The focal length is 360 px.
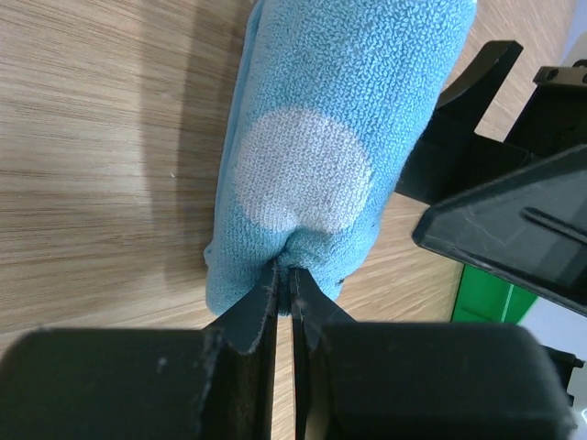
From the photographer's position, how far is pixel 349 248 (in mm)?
130

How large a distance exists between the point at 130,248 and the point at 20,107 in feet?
0.186

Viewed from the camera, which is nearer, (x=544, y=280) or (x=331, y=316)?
(x=331, y=316)

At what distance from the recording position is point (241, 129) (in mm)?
124

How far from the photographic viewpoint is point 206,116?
5.73 inches

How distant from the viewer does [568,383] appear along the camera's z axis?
1.381ft

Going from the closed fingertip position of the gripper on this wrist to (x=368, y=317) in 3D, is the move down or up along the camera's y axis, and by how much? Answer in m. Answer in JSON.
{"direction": "down", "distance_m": 0.062}

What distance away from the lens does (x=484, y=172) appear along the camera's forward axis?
19.6cm

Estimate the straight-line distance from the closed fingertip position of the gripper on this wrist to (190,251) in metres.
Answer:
0.042

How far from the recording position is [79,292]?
12.5 cm

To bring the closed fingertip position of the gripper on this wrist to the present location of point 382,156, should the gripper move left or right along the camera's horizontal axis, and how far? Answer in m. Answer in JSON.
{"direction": "right", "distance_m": 0.032}

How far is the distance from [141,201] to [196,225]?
0.089ft

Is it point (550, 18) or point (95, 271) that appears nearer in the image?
point (95, 271)

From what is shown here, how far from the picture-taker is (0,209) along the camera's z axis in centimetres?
10.3

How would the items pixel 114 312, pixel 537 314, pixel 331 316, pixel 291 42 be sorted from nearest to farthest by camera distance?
pixel 331 316
pixel 291 42
pixel 114 312
pixel 537 314

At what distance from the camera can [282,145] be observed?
11.9 centimetres

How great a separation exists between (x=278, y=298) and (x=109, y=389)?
0.096 metres

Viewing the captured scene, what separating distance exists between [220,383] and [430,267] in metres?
0.378

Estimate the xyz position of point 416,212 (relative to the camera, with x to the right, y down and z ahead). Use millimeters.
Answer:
(110, -9, 323)

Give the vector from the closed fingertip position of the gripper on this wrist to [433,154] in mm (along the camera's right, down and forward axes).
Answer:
(84, -57, 59)

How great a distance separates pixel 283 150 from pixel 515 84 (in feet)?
1.543

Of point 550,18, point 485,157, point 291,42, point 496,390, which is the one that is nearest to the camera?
point 496,390

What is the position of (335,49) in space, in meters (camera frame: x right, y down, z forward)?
(0.012, -0.051, 0.106)

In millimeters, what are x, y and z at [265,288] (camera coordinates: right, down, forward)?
(-9, 20, 107)

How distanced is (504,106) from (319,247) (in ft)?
1.439

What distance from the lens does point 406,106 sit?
113 mm

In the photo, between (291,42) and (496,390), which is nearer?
(496,390)
